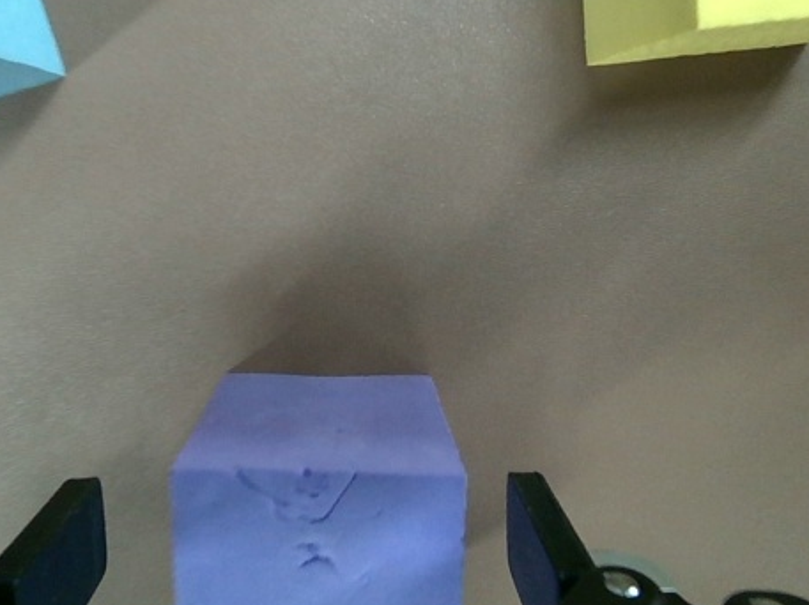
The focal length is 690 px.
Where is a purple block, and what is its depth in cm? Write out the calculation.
Pixel: (317, 487)
Edges: (174, 517), (464, 517)
Apparent span = 464 − 174 = 290 px
Real span ≈ 5.9 cm
Depth = focal length × real span / apparent span = 690 × 5.9 / 290 = 14.0 cm
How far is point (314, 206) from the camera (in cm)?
18.9
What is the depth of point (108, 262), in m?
0.19
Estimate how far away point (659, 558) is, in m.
0.20
